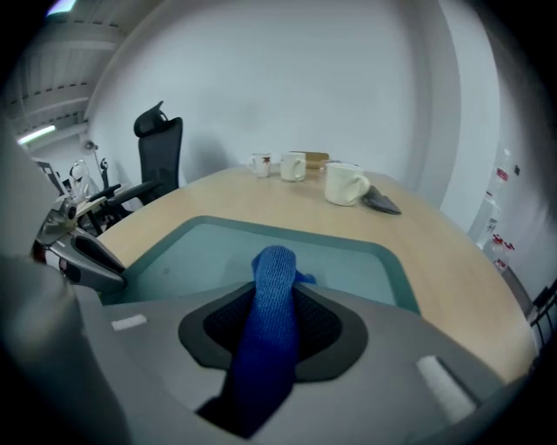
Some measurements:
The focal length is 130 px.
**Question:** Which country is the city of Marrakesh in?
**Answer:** Marrakesh is in Morocco.

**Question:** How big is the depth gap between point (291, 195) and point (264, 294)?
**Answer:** 27 cm

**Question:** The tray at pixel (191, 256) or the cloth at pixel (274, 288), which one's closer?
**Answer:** the cloth

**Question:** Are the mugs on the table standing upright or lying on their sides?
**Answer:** The mugs are standing upright.

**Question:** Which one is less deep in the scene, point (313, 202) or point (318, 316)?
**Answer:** point (318, 316)

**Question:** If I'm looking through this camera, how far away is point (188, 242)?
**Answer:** 19 cm

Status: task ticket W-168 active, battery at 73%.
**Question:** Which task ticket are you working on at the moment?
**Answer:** W-168

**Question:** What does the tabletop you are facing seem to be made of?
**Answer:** Light wood or wood laminate

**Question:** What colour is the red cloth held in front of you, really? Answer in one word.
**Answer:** Blue

